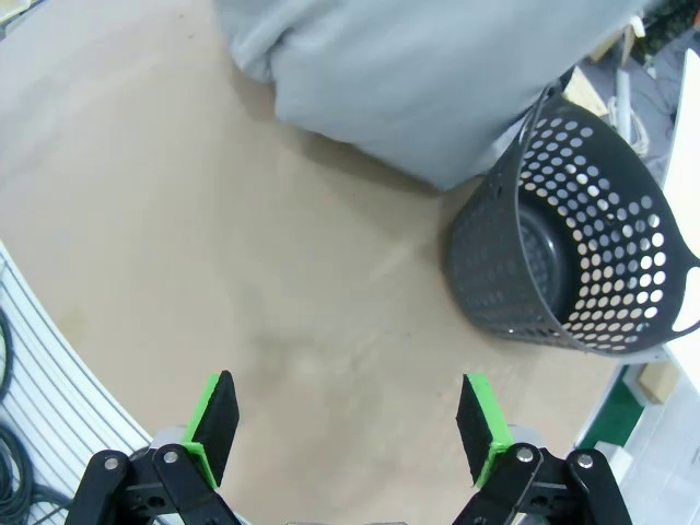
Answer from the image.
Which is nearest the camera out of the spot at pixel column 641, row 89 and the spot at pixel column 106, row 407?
spot at pixel column 106, row 407
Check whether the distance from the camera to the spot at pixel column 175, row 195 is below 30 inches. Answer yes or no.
yes
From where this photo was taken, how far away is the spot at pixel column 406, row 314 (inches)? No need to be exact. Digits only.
18
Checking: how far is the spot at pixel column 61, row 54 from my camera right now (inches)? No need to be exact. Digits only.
18
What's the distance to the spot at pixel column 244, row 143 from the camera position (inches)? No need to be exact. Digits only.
19
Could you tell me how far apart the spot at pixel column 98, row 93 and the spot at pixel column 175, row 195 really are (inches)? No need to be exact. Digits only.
9
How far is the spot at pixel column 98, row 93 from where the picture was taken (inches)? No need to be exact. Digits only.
18
